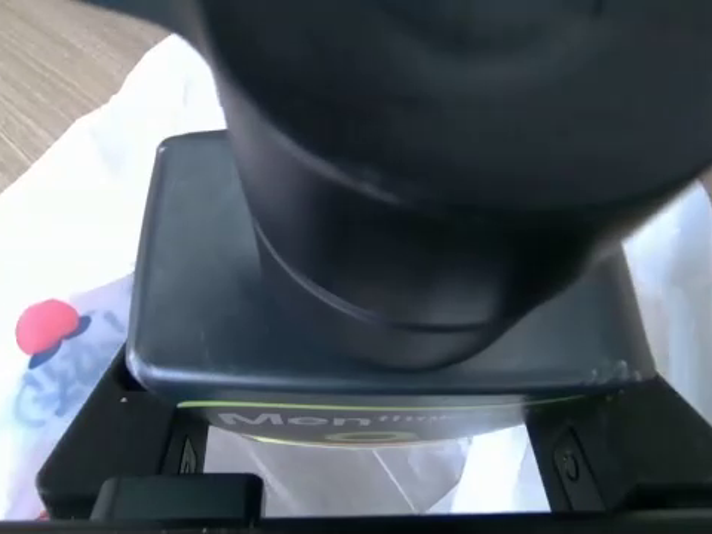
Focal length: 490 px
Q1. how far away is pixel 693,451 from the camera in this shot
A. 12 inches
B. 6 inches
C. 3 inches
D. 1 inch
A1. C

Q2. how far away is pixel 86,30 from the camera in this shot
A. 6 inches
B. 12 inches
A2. B

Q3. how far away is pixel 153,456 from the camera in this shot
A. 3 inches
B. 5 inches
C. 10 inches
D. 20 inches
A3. A

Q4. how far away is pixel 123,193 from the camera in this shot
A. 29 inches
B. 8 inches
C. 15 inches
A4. B

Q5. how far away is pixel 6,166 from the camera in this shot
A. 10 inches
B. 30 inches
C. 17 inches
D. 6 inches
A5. A

